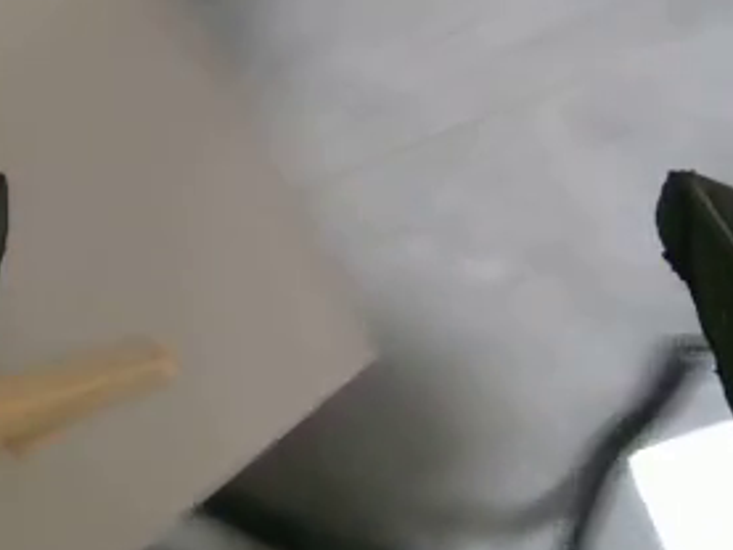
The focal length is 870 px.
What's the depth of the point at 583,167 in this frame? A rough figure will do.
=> Depth: 77 cm.
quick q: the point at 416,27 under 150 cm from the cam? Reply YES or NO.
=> YES
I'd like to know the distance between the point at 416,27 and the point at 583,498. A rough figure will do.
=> The distance is about 44 cm.
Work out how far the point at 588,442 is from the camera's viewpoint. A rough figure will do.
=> It's roughly 78 cm from the lens.
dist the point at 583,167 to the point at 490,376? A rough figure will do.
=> It comes to 20 cm.
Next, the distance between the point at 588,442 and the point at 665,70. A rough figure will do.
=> Around 33 cm, point to point.
